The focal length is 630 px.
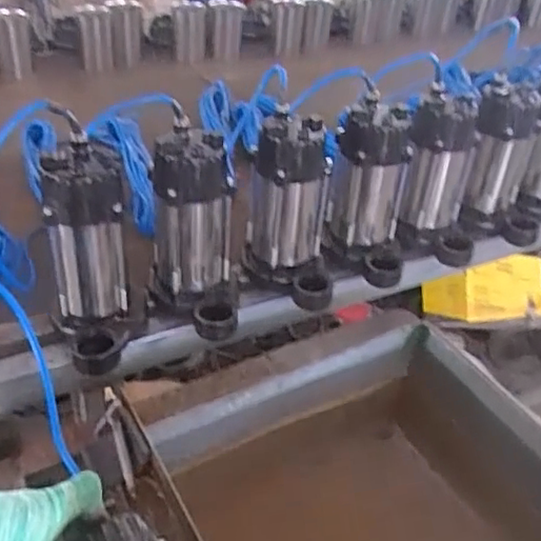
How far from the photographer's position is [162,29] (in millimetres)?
1597

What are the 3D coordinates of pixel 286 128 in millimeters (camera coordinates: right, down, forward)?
(20, -177, 781)

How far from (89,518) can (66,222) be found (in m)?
0.329

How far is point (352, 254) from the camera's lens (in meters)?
0.916

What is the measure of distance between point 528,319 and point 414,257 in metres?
1.041

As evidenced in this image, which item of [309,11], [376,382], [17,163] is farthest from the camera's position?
[309,11]

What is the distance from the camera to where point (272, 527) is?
2.478 ft

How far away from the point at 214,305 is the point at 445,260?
38.4 cm

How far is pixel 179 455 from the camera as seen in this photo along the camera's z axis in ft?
2.521

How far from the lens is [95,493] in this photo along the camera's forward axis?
1.692ft

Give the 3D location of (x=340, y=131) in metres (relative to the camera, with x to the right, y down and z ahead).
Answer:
(0.103, -0.205, 0.917)

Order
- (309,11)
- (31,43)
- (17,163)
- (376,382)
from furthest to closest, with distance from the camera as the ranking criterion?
(309,11)
(31,43)
(17,163)
(376,382)

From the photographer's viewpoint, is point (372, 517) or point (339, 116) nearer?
point (372, 517)

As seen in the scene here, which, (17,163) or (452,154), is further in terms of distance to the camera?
(17,163)

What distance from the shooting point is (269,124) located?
2.556 feet

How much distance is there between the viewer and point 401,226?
0.990 meters

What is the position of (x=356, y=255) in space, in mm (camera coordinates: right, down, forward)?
(128, -23, 937)

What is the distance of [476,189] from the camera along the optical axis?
3.378 ft

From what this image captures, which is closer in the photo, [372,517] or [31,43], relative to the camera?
[372,517]

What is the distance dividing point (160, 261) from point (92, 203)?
0.699ft

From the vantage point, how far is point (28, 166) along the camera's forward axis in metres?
1.069

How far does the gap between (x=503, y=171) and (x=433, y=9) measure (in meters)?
1.068

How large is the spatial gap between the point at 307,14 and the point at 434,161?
3.189 ft
